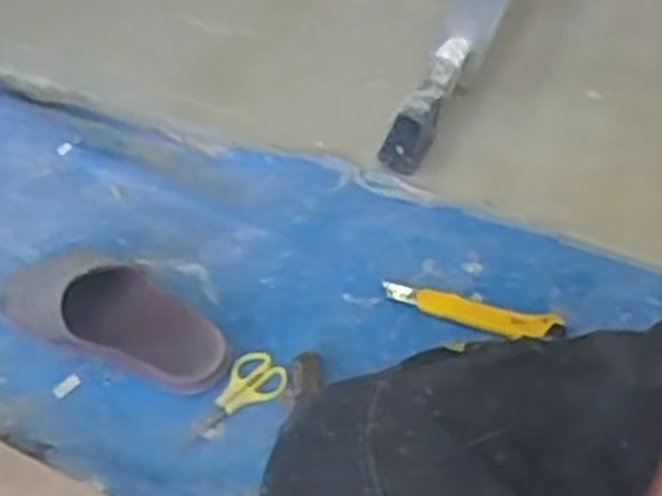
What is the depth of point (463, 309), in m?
0.902
